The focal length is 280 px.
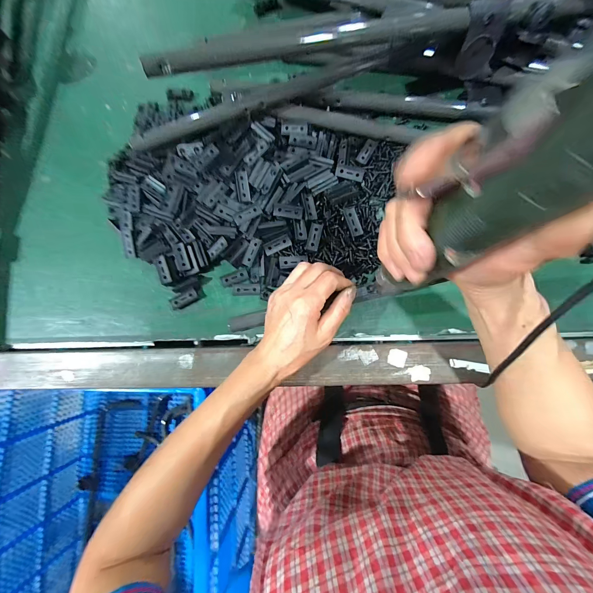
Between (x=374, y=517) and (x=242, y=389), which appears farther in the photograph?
(x=242, y=389)

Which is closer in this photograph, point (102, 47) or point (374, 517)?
point (374, 517)

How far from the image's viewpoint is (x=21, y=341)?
0.359 metres

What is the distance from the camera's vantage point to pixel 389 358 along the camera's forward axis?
323 millimetres

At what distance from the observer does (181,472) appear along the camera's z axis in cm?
27.0

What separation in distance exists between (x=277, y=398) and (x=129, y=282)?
12.26 inches

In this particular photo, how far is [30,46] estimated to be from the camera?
1.361ft

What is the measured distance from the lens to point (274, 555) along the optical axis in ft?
0.742

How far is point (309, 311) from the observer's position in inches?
10.36

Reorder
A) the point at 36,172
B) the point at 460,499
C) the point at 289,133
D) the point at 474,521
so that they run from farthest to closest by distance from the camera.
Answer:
the point at 36,172, the point at 289,133, the point at 460,499, the point at 474,521

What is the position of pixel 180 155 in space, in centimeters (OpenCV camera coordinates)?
(-14.6, -17.9, 35.3)

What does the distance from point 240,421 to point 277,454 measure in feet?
0.718

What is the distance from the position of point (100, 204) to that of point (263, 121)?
0.794 feet

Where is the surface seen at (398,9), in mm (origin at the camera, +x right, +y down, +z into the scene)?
(125, -352, 344)

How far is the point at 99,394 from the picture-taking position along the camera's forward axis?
3.487 feet

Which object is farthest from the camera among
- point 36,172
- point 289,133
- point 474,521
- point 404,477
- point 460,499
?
point 36,172

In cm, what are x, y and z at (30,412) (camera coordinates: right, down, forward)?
(-80.9, 35.3, 85.1)

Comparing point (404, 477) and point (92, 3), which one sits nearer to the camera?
point (404, 477)

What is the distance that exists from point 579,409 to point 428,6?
0.457 m

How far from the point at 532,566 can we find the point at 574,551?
0.036 m

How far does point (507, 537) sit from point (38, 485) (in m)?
1.264

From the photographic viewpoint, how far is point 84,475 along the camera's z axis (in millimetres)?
1036

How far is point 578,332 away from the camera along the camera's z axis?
325 millimetres
